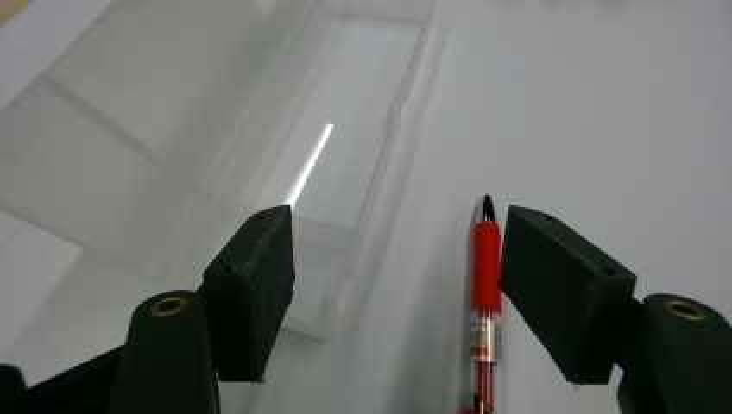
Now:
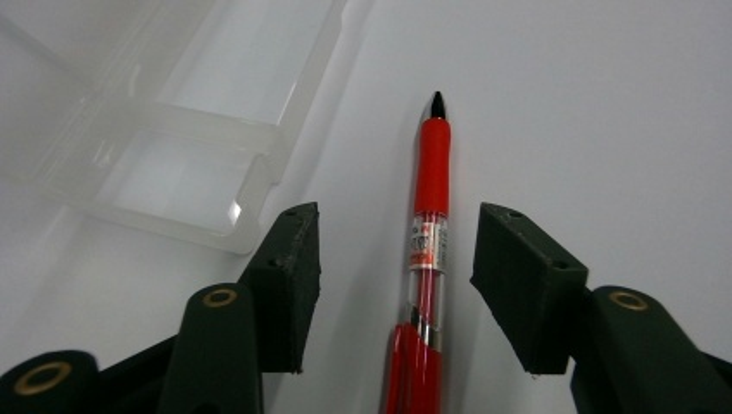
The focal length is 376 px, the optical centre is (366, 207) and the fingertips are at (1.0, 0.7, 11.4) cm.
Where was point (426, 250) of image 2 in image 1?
[484, 344]
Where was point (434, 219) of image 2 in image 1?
[489, 316]
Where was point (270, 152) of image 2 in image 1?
[347, 248]
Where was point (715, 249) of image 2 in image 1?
out of view
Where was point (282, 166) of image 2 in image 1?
[355, 260]
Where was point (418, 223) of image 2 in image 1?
[476, 318]
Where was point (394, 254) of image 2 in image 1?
[454, 348]
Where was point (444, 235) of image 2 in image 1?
[499, 329]
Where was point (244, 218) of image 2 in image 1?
[328, 310]
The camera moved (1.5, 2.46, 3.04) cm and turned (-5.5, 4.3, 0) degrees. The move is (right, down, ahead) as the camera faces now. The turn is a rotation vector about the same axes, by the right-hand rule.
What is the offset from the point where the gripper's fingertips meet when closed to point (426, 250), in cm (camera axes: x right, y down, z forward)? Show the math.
Same point in image 1: (484, 344)
Lens distortion: small
Corrected for the turn = (484, 344) rotated by (5.5, -4.3, 0) degrees = (451, 302)
Parallax in y = 302 - 250 = 52 px
Pixels from centre = 302 - 207 = 95 px
Depth = (focal length * move down - pixels from centre * move ahead) / parallax = (376 * 2.46 - 95 * 3.04) / 52 = (924.96 - 288.8) / 52 = 636.16 / 52 = 12.2 cm
Right of the camera = (x - centre x) * depth / focal length = (426 - 366) * 12.2 / 376 = 1.9 cm
Down from the camera = (y - centre y) * depth / focal length = (250 - 207) * 12.2 / 376 = 1.4 cm
From the fingertips = (right, down, depth) - fingertips = (1.9, 1.4, 12.2) - (1.0, 0.7, 11.4) = (0.9, 0.7, 0.8) cm
Between the fingers? maybe
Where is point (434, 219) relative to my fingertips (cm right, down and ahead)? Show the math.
Same point in image 1: (489, 316)
Lens distortion: small
Corrected for the turn = (489, 316) rotated by (5.5, -4.3, 0) degrees = (456, 276)
Parallax in y = 276 - 219 = 57 px
Pixels from centre = 276 - 207 = 69 px
Depth = (focal length * move down - pixels from centre * move ahead) / parallax = (376 * 2.46 - 69 * 3.04) / 57 = (924.96 - 209.76) / 57 = 715.2 / 57 = 12.5 cm
Right of the camera = (x - centre x) * depth / focal length = (434 - 366) * 12.5 / 376 = 2.3 cm
Down from the camera = (y - centre y) * depth / focal length = (219 - 207) * 12.5 / 376 = 0.4 cm
From the fingertips = (right, down, depth) - fingertips = (2.3, 0.4, 12.5) - (1.0, 0.7, 11.4) = (1.3, -0.3, 1.1) cm
Between the fingers? maybe
